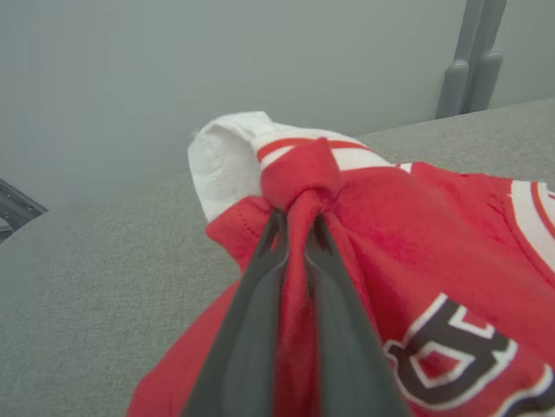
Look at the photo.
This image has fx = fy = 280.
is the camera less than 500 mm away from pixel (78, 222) Yes
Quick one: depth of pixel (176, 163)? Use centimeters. About 62 cm
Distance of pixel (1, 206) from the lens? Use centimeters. About 66 cm
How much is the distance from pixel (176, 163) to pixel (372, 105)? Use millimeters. About 428 mm
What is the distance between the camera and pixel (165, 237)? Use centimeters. About 22 cm
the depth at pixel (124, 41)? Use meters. About 0.42 m
